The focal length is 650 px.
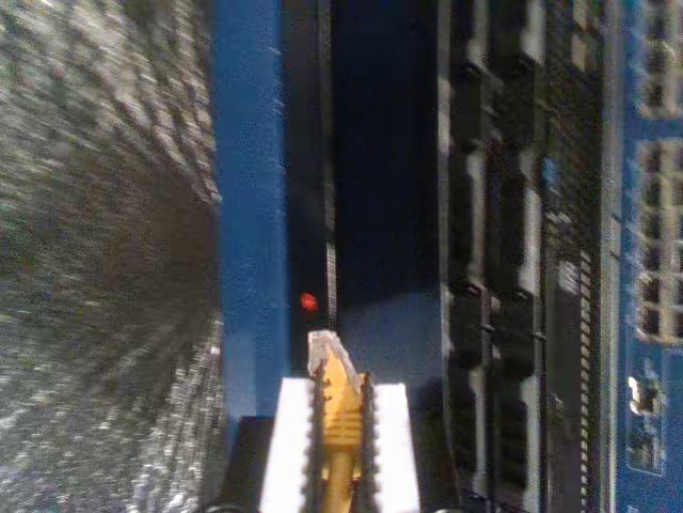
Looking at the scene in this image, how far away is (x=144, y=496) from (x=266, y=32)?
0.25 metres

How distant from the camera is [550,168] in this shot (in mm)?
297

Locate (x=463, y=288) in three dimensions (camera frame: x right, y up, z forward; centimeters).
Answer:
(5.9, -1.7, 33.5)

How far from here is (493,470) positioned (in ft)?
1.10

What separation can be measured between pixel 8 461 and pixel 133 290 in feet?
0.30

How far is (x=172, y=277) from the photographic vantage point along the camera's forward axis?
341mm

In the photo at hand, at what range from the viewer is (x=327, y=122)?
402mm

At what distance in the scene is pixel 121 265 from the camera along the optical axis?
12.54 inches

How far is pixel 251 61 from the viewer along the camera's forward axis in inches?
14.04

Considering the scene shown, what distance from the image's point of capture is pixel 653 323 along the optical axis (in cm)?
28.5

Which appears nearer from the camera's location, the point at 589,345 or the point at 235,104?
the point at 589,345

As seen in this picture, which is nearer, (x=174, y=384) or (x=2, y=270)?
(x=2, y=270)

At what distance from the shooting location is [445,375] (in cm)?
35.2

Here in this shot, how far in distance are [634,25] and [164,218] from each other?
23.5 cm

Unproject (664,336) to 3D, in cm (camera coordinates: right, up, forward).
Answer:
(13.6, -3.5, 28.2)

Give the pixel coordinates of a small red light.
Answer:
(307, 302)

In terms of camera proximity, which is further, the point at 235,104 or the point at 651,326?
the point at 235,104

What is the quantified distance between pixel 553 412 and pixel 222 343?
0.18 m
